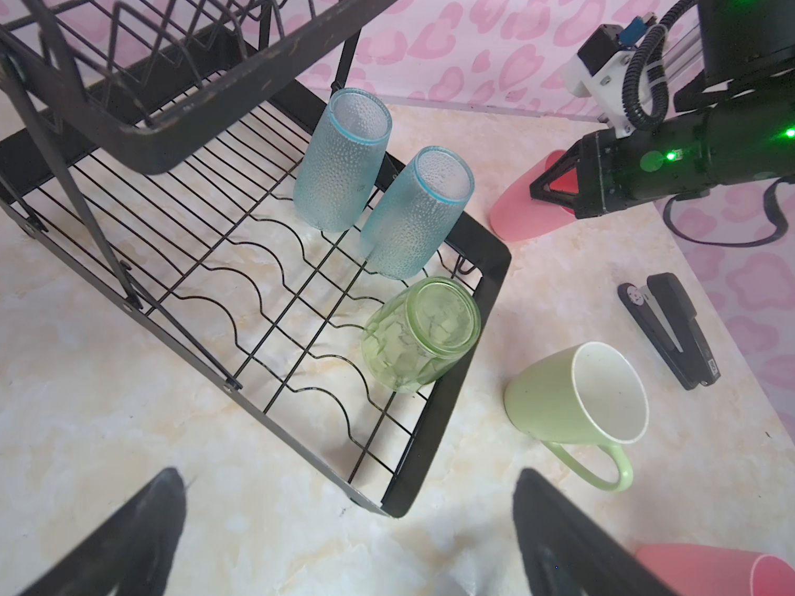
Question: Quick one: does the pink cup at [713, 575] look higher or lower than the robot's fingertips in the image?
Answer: lower

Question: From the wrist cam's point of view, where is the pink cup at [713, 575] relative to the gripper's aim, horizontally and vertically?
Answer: 32.0 centimeters right, 25.4 centimeters down

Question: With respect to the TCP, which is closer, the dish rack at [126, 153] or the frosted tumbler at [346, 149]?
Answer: the dish rack

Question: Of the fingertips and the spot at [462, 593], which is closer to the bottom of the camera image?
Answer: the spot at [462, 593]

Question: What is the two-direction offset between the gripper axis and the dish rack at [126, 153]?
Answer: 6.6 centimeters left, 7.4 centimeters up

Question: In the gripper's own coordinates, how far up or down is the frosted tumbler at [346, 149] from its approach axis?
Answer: 5.3 centimeters up

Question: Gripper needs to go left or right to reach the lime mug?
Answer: right

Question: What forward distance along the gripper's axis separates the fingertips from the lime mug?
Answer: approximately 16.2 centimeters

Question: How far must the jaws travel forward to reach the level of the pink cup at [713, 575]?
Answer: approximately 10.1 centimeters

